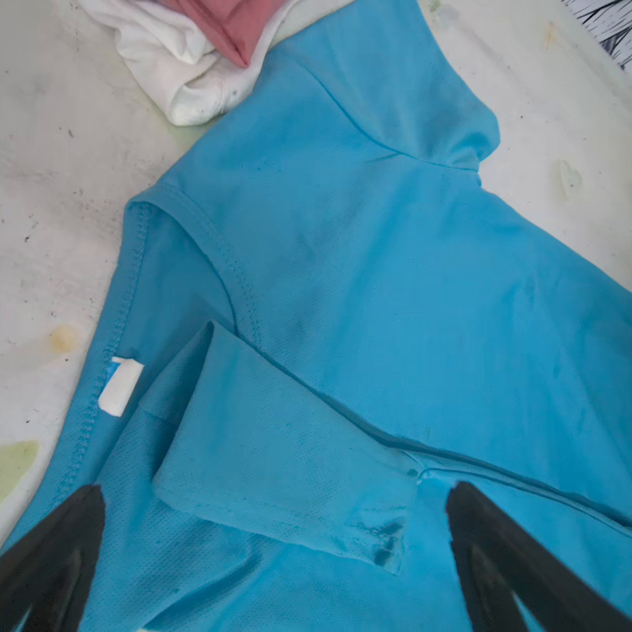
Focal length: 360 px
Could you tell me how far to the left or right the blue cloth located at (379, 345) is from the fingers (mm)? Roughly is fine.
right 67

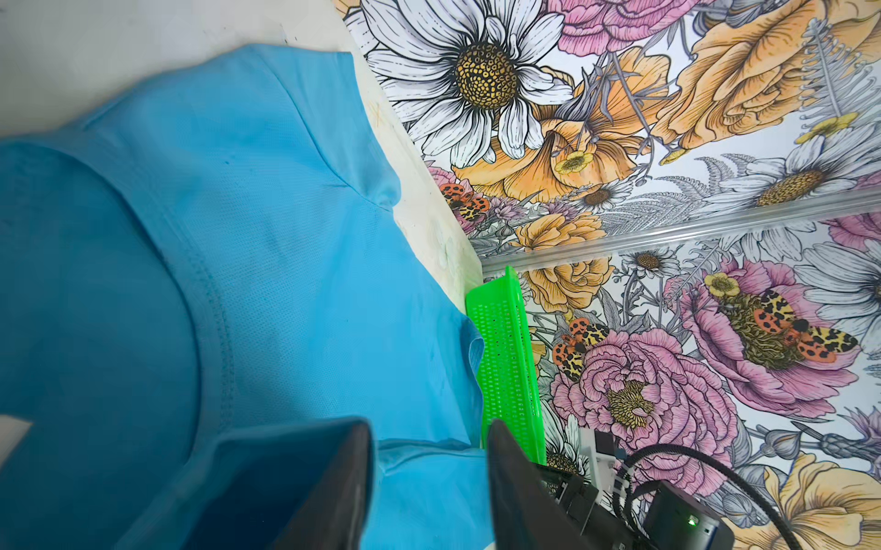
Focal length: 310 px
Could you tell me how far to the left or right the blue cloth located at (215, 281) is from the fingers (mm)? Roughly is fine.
left 101

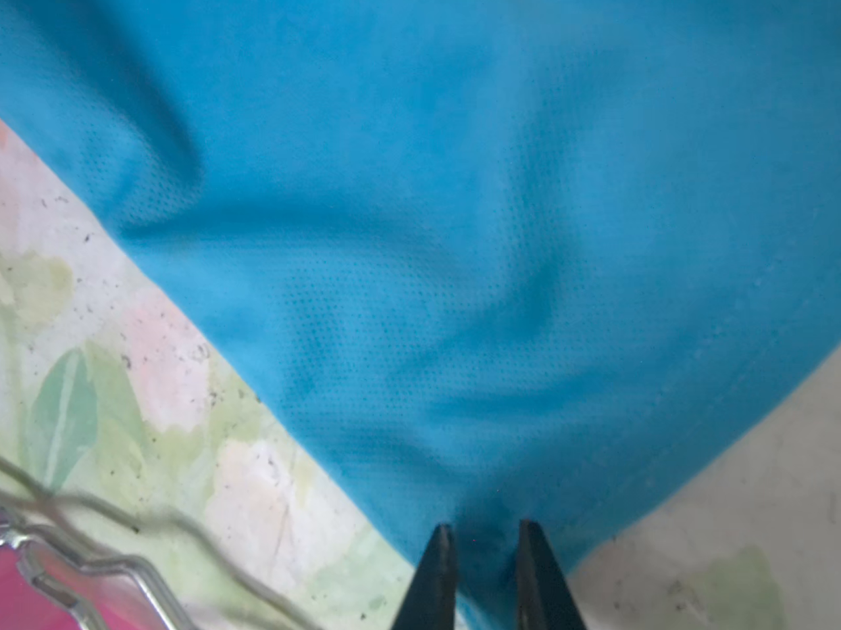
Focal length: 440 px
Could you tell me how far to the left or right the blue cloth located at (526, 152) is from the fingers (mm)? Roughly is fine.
right 7

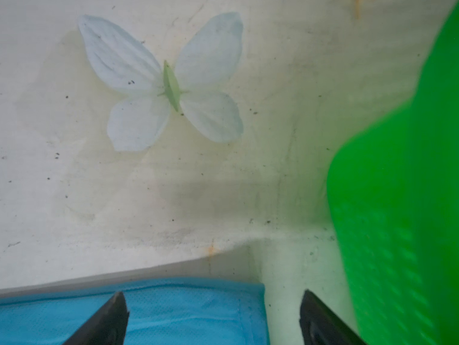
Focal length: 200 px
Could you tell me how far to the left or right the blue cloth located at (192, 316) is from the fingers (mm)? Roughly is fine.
left 15

